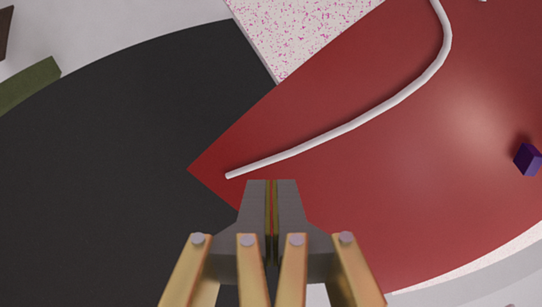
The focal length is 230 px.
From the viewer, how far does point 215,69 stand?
2.112 ft

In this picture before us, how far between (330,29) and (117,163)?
341 mm

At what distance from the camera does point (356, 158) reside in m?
0.202

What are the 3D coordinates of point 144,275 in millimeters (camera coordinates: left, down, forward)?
(189, 182, 277)

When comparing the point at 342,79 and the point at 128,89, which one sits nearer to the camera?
the point at 342,79

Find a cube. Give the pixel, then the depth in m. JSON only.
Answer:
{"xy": [527, 160], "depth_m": 0.133}

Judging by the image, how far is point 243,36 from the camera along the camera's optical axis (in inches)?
36.40

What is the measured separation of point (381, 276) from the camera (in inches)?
12.89

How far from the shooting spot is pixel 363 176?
0.696ft

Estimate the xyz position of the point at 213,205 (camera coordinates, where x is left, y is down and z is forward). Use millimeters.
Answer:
(120, 108, 461)

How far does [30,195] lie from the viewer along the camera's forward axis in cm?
17.3

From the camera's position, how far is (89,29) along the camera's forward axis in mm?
996

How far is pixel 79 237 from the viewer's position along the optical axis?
21.6 cm

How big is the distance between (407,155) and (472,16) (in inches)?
5.34

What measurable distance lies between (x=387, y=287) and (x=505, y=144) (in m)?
0.333

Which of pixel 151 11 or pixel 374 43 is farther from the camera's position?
pixel 151 11

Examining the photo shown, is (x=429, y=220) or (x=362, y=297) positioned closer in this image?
(x=362, y=297)

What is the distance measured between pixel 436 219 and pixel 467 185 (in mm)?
60
